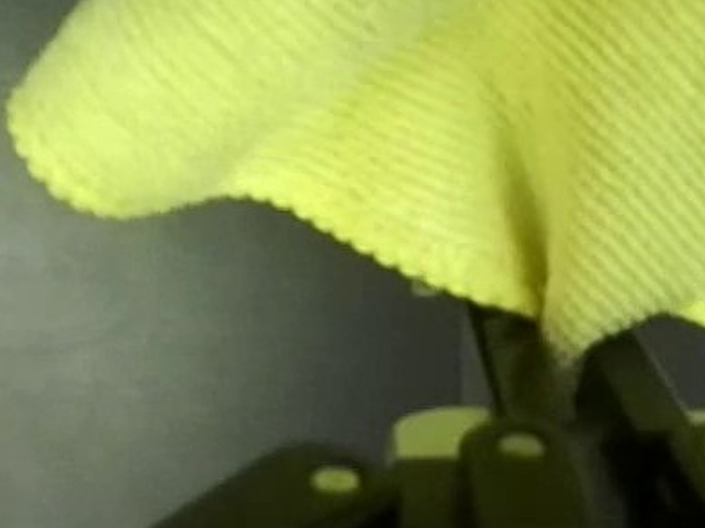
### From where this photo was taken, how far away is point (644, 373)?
around 15.0 centimeters

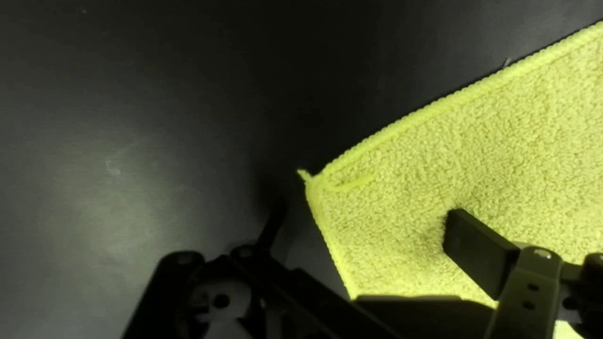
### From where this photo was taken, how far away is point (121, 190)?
around 15.4 centimeters

